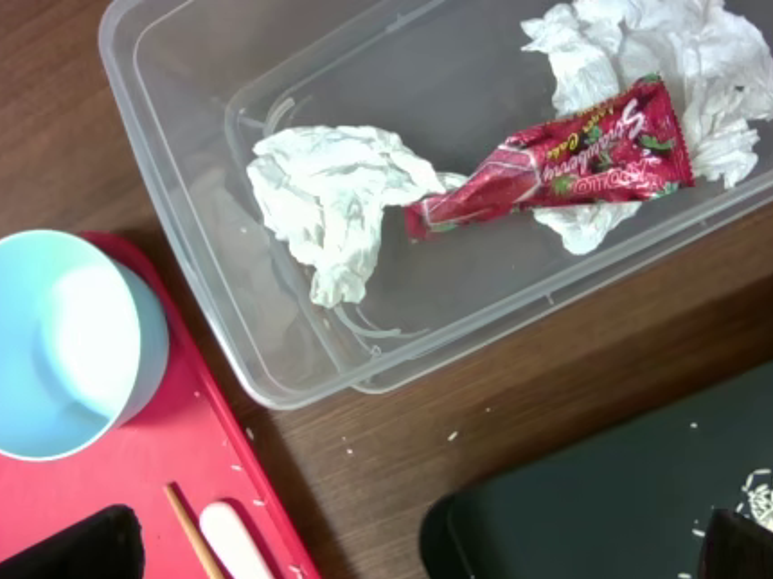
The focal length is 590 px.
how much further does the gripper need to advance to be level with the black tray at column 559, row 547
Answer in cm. Approximately 15.2 cm.
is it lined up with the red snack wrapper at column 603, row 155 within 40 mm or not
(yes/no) No.
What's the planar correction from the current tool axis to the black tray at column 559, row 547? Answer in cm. 7.0 cm right, 15.8 cm down.
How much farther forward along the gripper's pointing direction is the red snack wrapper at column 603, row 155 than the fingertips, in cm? Approximately 20.7 cm.
